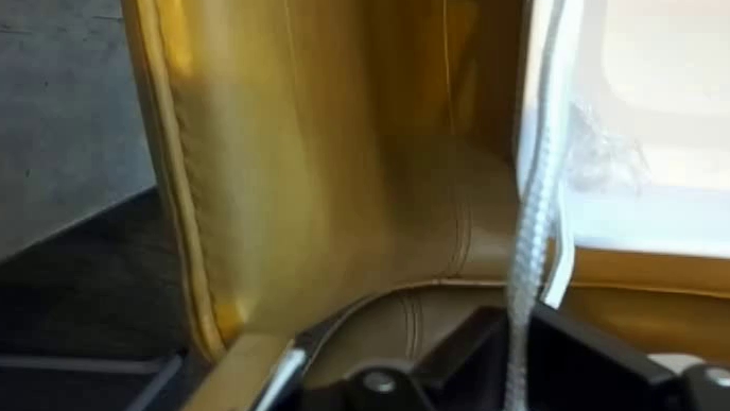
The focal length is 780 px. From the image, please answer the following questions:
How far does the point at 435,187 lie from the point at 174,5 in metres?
0.237

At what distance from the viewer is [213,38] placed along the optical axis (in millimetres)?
182

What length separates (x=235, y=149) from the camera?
190mm

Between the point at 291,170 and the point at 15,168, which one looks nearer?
the point at 291,170

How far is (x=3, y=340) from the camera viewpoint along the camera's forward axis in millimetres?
1217

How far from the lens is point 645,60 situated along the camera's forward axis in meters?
0.424

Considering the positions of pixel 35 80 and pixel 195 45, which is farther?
pixel 35 80

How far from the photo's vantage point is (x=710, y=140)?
426 mm

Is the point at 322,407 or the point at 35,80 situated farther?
the point at 35,80

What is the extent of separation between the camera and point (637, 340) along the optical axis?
1.504ft

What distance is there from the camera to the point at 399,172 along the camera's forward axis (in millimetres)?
356

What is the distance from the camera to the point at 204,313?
0.193 m

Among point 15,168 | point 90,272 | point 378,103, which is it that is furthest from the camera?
point 90,272

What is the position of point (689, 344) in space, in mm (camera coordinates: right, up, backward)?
(193, -83, -456)

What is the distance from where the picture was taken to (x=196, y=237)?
0.188 meters

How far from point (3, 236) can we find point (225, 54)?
1.268 ft

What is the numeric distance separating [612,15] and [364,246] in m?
0.220

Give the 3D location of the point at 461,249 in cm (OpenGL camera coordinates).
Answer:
(5.2, -2.4, -42.3)

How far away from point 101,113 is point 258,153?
466 millimetres

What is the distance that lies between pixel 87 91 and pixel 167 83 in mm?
451

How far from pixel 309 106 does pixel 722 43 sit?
27.9cm

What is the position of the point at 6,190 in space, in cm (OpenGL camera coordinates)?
(-23.0, 0.9, -50.7)

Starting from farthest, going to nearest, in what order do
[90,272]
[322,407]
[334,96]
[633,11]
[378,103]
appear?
1. [90,272]
2. [633,11]
3. [378,103]
4. [334,96]
5. [322,407]
